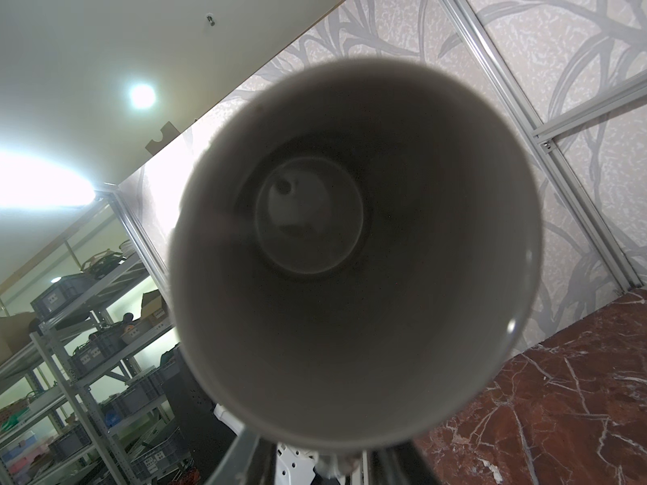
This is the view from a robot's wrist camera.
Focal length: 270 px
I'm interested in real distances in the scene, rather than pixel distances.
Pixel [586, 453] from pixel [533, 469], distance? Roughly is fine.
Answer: 76 millimetres
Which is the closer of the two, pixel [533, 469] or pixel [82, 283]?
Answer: pixel [533, 469]
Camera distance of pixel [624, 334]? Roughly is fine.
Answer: 537 millimetres
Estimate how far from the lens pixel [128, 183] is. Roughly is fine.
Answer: 801 millimetres
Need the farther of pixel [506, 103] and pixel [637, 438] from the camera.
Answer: pixel [506, 103]
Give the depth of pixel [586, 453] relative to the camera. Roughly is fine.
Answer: 404 millimetres
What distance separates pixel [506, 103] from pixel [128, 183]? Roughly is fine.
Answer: 1046 millimetres
